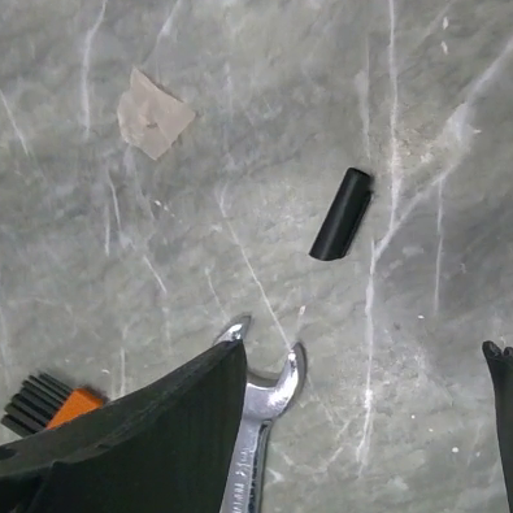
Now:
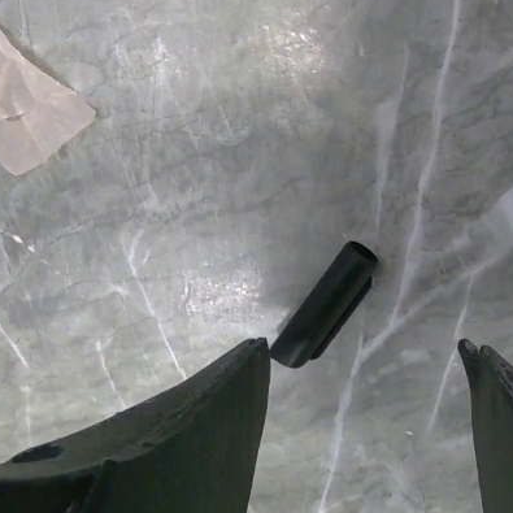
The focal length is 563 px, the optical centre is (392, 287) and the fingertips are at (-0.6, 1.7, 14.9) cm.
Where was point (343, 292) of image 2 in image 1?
[351, 204]
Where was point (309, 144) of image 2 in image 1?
[318, 109]
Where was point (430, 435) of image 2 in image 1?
[437, 317]
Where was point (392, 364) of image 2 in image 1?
[398, 259]
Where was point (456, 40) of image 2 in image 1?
[395, 25]
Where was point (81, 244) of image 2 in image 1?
[192, 200]
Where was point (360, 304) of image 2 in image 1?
[366, 214]
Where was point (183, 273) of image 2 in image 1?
[253, 210]
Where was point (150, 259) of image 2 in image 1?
[233, 203]
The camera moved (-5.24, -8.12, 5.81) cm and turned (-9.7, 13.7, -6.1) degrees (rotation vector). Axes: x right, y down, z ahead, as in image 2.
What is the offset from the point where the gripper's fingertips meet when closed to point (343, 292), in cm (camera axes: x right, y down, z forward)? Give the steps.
In image 1: (351, 204)
Lens distortion: small
Without the rotation = (351, 204) rotated by (9.7, -13.7, 6.1) degrees = (221, 84)
Shift in y = 84 - 292 = -208 px
Pixels from centre = 84 - 287 = -203 px
Depth = (focal length * move down - pixels from centre * move ahead) / shift = (563 * (-8.12) - (-203) * 5.81) / (-208) = (-4571.56 - (-1179.43)) / (-208) = -3392.13 / (-208) = 16.3 cm
Right of the camera = (x - centre x) * depth / focal length = (343 - 392) * 16.3 / 563 = -1.4 cm
Down from the camera = (y - centre y) * depth / focal length = (292 - 287) * 16.3 / 563 = 0.1 cm
Offset = (right, down, depth) - fingertips = (-1.4, 0.1, 16.3) - (-0.6, 1.7, 14.9) = (-0.8, -1.6, 1.4) cm
Between the fingers? no
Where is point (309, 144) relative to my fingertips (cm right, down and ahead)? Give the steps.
In image 1: (318, 109)
Lens distortion: small
Without the rotation = (318, 109) rotated by (9.7, -13.7, 6.1) degrees = (190, -34)
Shift in y = -34 - 144 = -178 px
Pixels from centre = -34 - 287 = -321 px
Depth = (focal length * move down - pixels from centre * move ahead) / shift = (563 * (-8.12) - (-321) * 5.81) / (-178) = (-4571.56 - (-1865.01)) / (-178) = -2706.55 / (-178) = 15.2 cm
Right of the camera = (x - centre x) * depth / focal length = (309 - 392) * 15.2 / 563 = -2.2 cm
Down from the camera = (y - centre y) * depth / focal length = (144 - 287) * 15.2 / 563 = -3.9 cm
Offset = (right, down, depth) - fingertips = (-2.2, -3.9, 15.2) - (-0.6, 1.7, 14.9) = (-1.6, -5.6, 0.3) cm
Between the fingers? no
